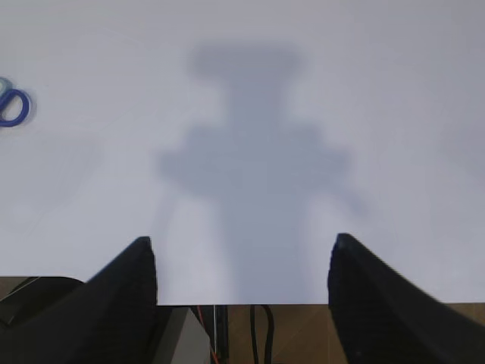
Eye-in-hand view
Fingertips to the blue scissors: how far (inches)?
12.0 inches.

